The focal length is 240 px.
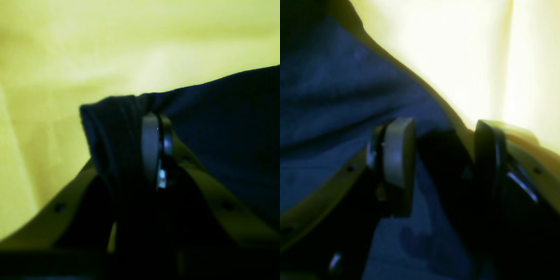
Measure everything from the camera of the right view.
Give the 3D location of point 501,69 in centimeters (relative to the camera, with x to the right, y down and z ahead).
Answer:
(4.1, -3.5, 11.4)

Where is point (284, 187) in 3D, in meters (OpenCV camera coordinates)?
(-0.095, 0.033, 0.173)

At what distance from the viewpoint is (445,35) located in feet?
0.420

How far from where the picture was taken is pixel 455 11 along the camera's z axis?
0.125 meters

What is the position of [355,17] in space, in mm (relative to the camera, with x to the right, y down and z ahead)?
(-38, -73, 146)

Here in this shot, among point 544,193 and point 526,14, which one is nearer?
point 544,193

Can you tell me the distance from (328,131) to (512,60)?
0.115m

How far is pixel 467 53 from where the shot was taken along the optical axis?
0.401 ft

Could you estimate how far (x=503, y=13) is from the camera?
113mm

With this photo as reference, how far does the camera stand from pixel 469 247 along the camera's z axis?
0.356ft

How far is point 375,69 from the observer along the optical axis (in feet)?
0.444

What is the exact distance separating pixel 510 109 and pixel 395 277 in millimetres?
110

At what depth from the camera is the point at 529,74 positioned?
0.108m

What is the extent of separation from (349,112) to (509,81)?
0.304 feet

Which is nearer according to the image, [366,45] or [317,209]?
[317,209]

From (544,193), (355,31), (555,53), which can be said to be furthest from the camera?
(355,31)

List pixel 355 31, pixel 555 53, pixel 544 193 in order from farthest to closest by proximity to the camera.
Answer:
pixel 355 31, pixel 555 53, pixel 544 193

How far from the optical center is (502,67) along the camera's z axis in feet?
0.374

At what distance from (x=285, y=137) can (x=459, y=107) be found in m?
0.119

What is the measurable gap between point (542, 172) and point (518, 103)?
1.84 inches

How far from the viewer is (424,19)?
0.134 meters
